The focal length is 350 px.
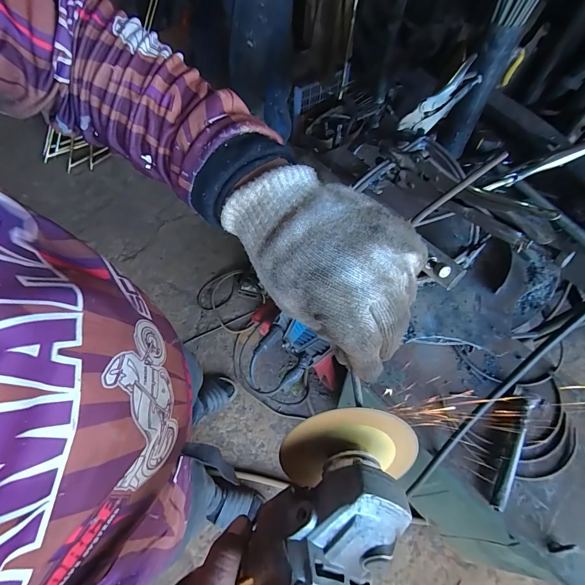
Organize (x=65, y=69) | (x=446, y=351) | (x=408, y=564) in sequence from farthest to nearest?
(x=408, y=564)
(x=446, y=351)
(x=65, y=69)

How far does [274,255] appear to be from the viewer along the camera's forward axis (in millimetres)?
207

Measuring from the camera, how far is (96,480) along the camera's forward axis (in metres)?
0.220

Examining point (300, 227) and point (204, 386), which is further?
point (204, 386)

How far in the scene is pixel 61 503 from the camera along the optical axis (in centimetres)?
20.5

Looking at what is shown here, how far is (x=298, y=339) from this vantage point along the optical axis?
0.923 meters

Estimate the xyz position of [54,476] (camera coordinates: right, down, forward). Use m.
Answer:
(-0.141, 0.108, 0.202)

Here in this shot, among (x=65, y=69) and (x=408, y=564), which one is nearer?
(x=65, y=69)

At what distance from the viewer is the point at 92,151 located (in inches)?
68.92

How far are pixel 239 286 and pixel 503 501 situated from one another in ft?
3.446

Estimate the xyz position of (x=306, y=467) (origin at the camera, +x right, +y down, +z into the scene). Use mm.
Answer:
(9, 129, 261)

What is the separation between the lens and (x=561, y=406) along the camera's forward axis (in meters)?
0.714

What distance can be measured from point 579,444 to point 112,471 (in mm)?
806

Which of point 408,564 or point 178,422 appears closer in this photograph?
point 178,422

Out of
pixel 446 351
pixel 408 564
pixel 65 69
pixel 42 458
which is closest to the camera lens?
pixel 42 458

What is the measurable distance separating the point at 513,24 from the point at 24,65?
1.991ft

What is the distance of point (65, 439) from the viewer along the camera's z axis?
8.11 inches

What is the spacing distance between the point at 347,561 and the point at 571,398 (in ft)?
2.408

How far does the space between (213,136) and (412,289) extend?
0.512 feet

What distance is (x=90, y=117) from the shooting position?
245mm

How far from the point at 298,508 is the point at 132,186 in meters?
1.817

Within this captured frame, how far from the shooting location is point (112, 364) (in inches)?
9.48

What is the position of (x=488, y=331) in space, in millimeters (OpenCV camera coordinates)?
(239, 47, 437)
